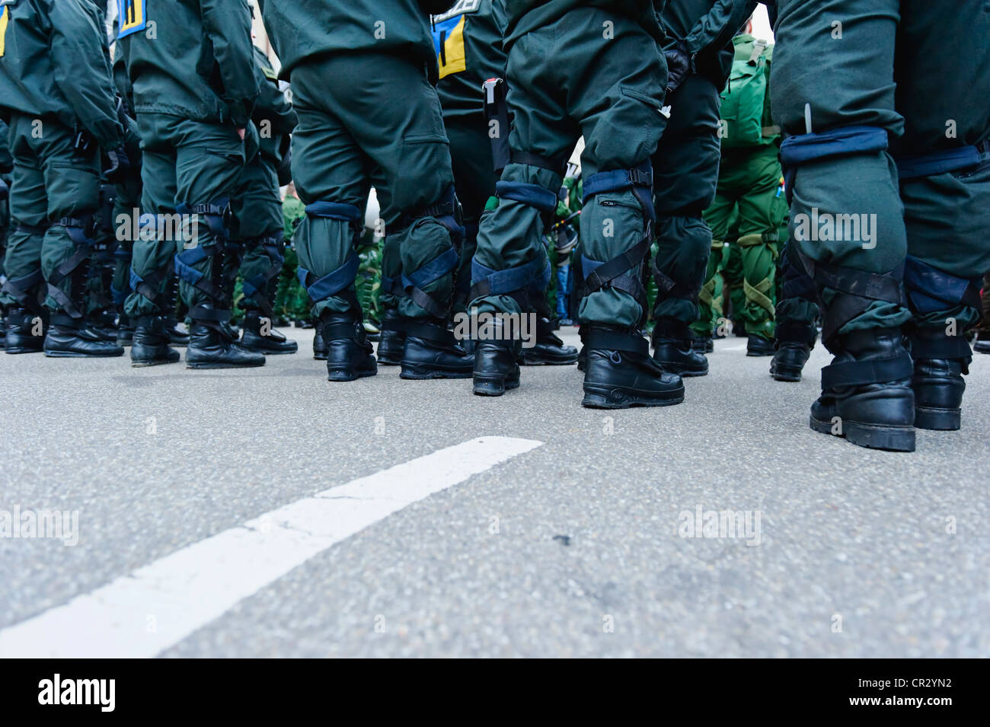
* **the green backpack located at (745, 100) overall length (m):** 0.47
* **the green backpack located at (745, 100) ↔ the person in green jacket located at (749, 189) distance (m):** 0.40
